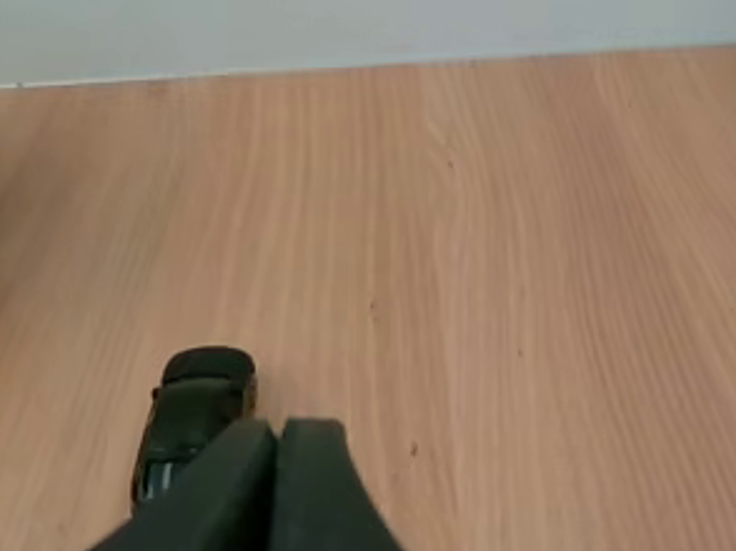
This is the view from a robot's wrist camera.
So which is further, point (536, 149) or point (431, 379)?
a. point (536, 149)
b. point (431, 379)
a

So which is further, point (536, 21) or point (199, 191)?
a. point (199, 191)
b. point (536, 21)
b

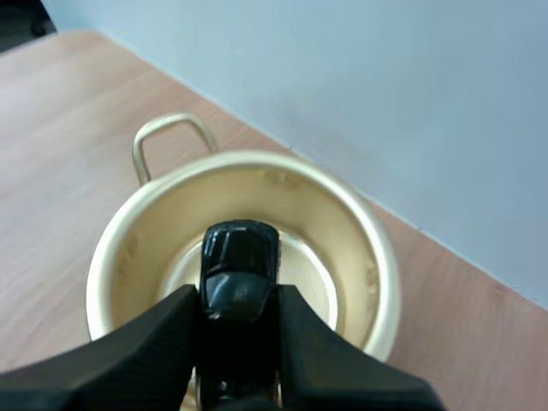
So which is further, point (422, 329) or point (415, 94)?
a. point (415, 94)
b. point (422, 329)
b

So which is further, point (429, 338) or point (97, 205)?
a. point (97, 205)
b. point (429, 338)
a

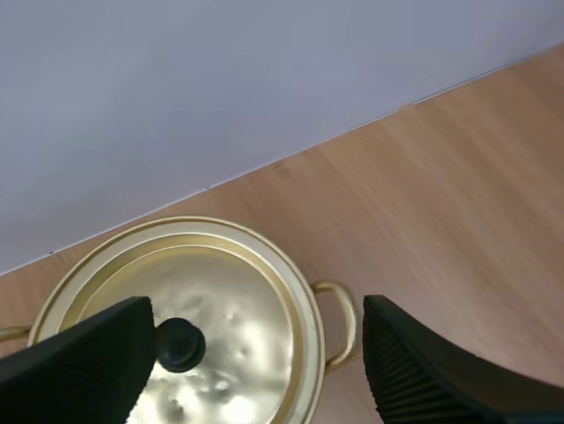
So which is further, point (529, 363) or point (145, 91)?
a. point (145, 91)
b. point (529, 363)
b

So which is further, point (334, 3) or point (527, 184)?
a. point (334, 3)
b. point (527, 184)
b

